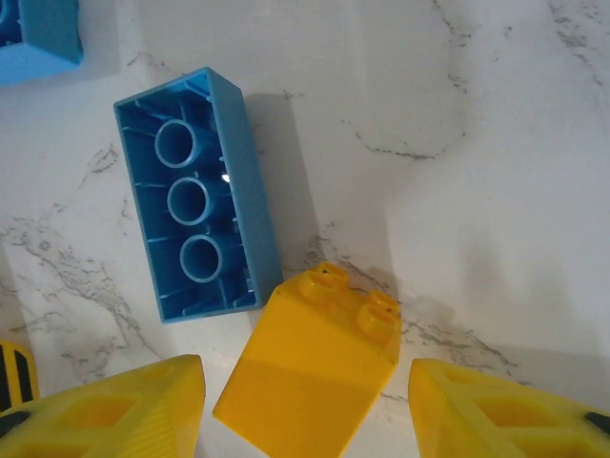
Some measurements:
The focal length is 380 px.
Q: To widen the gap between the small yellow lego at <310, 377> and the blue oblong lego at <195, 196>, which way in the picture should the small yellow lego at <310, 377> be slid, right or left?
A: right
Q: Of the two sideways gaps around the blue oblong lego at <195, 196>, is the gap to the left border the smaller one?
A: yes
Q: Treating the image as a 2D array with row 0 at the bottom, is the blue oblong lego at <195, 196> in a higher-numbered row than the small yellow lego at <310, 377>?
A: yes
